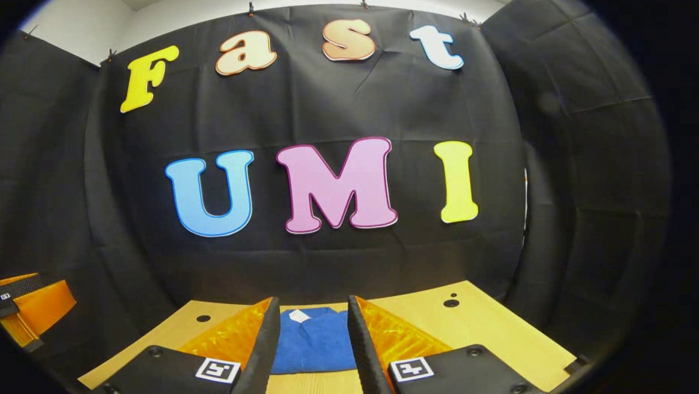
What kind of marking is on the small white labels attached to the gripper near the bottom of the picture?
Black-and-white square tag pattern
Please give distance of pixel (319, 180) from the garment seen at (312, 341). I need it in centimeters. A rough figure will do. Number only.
53
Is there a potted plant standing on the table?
No, there is no potted plant on the table.
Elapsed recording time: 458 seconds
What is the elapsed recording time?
The elapsed recording time is 458 seconds.
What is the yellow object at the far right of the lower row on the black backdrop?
It is a yellow cutout of the letter I.
